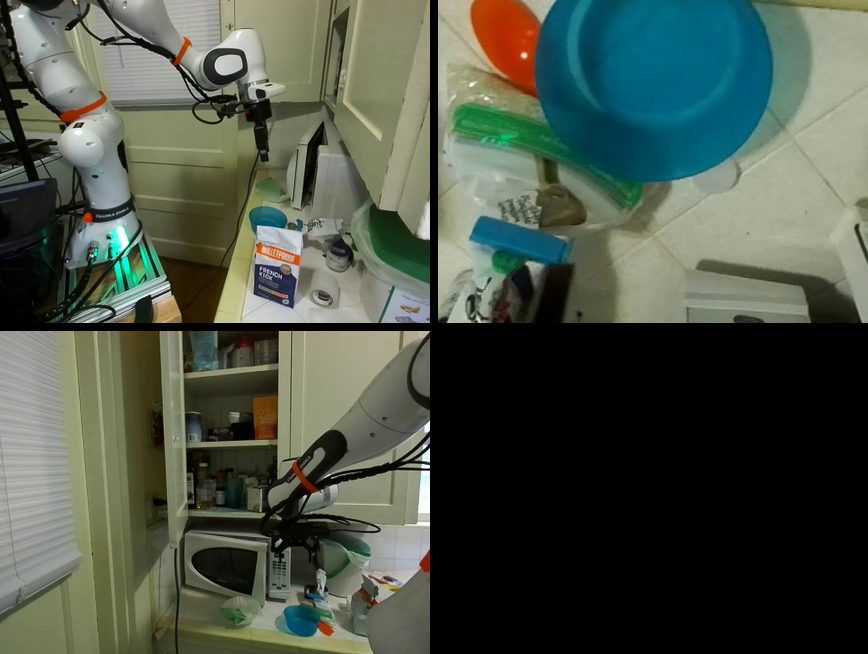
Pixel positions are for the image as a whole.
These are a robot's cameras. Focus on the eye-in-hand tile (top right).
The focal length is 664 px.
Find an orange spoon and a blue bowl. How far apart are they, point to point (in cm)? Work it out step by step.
Orange spoon: pixel (507, 37), depth ≈ 36.4 cm
Blue bowl: pixel (654, 67), depth ≈ 37.7 cm
Gap across the image ≈ 8.2 cm
Depth gap = 37.7 - 36.4 = 1.3 cm
Total distance = √(gap across the image² + depth gap²) = √(8.2² + 1.3²) = 8.3 cm
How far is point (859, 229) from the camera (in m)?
0.375
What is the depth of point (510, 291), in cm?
36.5
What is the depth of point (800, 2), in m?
0.352
